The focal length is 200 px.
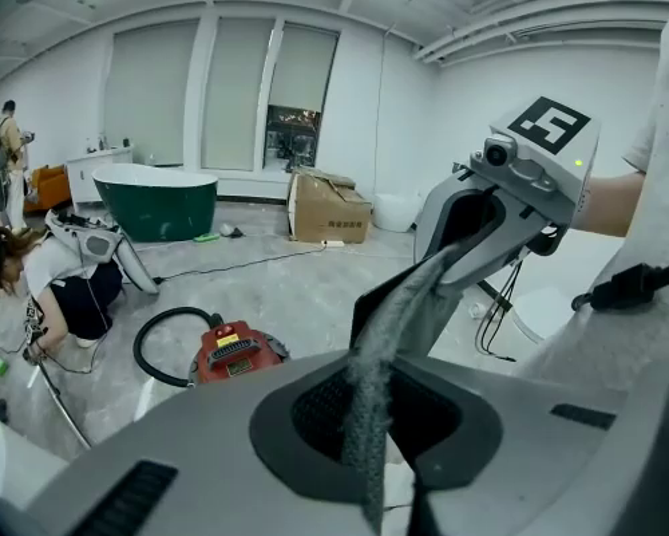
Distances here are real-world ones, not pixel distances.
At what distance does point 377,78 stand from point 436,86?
941 mm

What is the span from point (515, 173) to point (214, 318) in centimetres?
108.2

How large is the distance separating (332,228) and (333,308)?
3.129 ft

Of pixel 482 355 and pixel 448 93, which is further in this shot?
pixel 448 93

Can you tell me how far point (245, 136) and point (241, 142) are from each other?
10.8 centimetres

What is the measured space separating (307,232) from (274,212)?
0.914 meters

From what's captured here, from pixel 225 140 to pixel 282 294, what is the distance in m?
2.463

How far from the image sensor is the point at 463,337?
1201 mm

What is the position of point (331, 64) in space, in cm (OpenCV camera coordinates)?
(-16.2, -271.6, 200.2)

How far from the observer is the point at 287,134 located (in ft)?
8.271

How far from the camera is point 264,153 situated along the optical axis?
8.506 ft

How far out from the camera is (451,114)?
1.947 metres

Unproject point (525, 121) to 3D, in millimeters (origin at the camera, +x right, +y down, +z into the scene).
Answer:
(153, -121, 96)

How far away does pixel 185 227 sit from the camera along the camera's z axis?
1.660 meters

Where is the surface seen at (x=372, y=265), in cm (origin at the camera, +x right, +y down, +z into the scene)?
(34.9, -1.7, 184.4)

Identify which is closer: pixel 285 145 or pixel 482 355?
pixel 482 355

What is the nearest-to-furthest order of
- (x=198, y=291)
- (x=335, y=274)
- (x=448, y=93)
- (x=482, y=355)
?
(x=482, y=355)
(x=198, y=291)
(x=335, y=274)
(x=448, y=93)

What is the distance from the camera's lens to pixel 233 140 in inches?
94.73

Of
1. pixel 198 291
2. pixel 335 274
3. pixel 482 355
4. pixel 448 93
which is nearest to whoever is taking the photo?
pixel 482 355

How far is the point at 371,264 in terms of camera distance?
1.865 m

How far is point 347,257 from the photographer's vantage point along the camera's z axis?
6.265 ft

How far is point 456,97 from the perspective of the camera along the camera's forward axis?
1.796 m

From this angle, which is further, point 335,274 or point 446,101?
point 446,101
